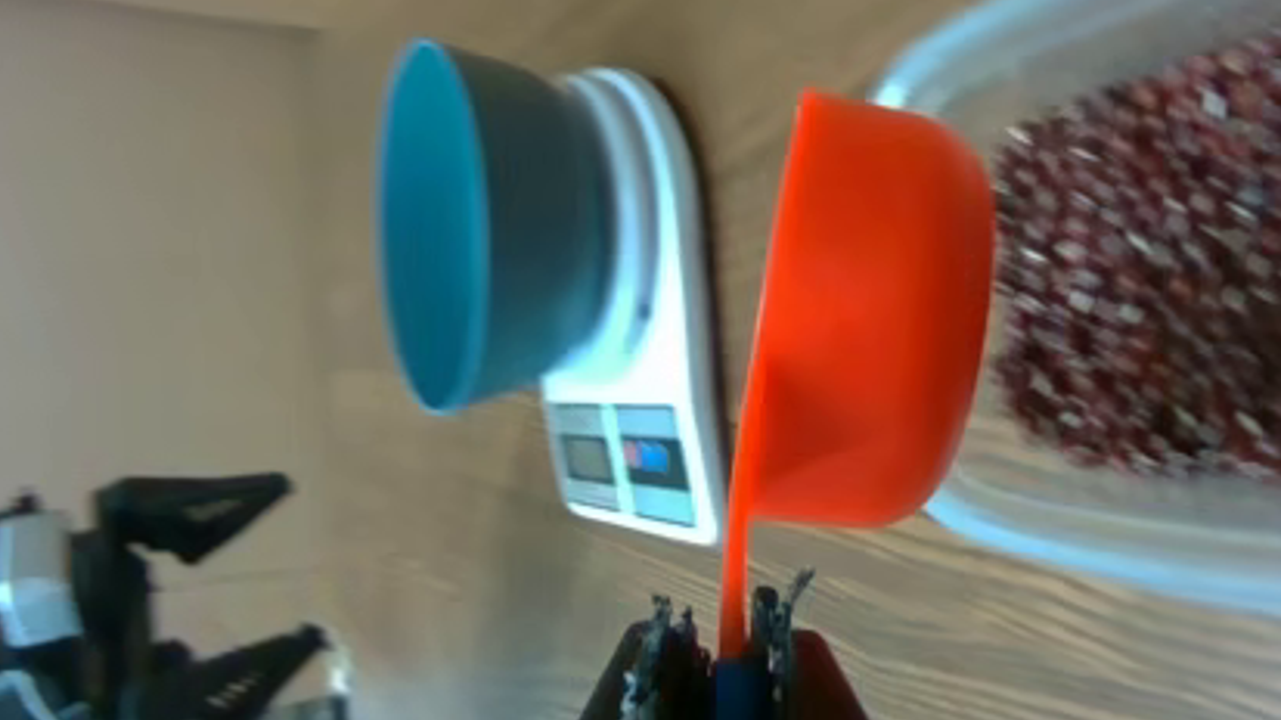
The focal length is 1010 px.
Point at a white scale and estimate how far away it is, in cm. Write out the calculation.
Location: (631, 392)
Edges: (608, 68), (641, 529)
Size in the image = √((641 - 608)² + (529 - 68)²) = 462 px
Real size ≈ 21.5 cm
Distance from the camera = focal length × real size / size in the image = 1010 × 21.5 / 462 = 47.0 cm
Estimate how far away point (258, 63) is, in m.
1.08
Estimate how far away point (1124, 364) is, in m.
0.23
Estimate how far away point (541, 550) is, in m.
0.63
